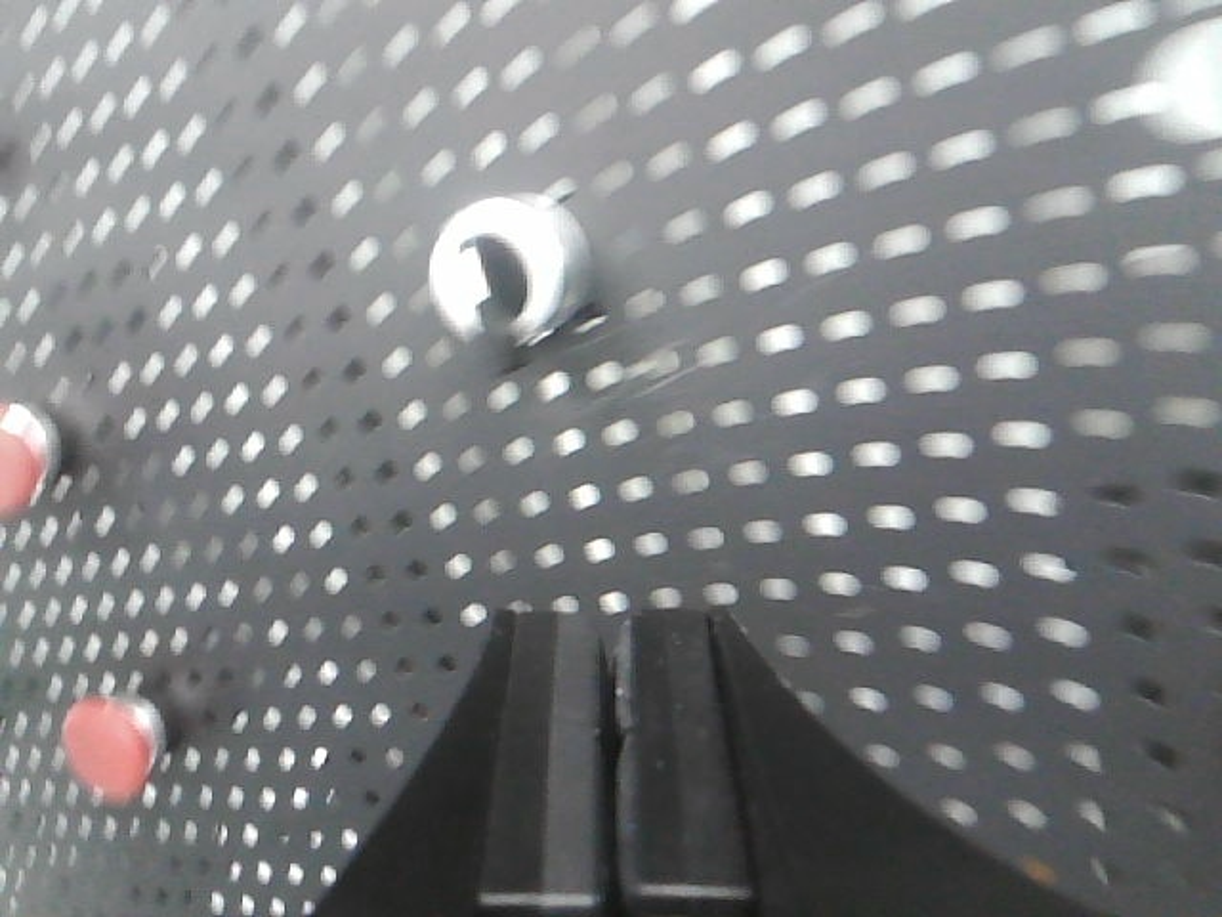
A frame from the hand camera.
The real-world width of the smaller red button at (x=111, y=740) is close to 1.3 in.
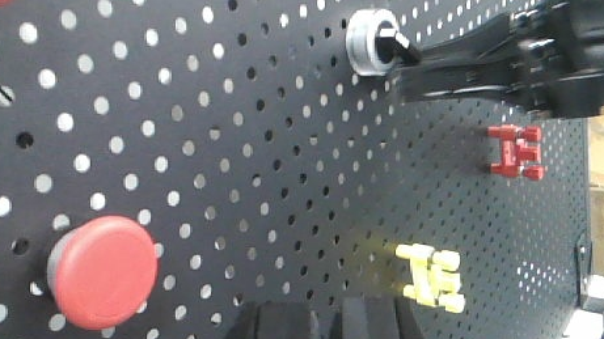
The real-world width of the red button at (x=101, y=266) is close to 1.6 in.
